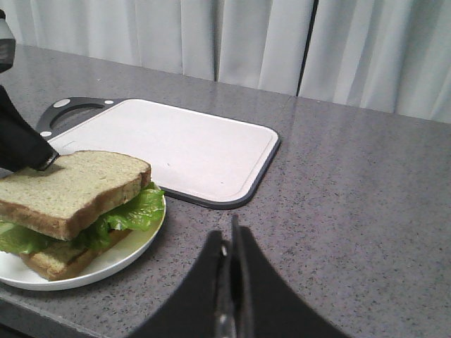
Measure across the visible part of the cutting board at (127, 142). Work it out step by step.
Real size ~ 35.8 cm
Opposite edges: (38, 122), (263, 173)
Apparent size = sqrt((263 - 38)**2 + (173 - 122)**2) = 231 px
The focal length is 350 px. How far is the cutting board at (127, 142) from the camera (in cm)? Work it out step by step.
Depth = focal length * real size / apparent size = 350 * 35.8 / 231 = 54.2 cm
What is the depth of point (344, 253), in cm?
36.5
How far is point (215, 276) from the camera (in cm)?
8.3
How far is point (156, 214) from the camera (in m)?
0.337
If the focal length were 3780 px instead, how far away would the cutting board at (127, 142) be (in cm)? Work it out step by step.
Depth = focal length * real size / apparent size = 3780 * 35.8 / 231 = 585.8 cm
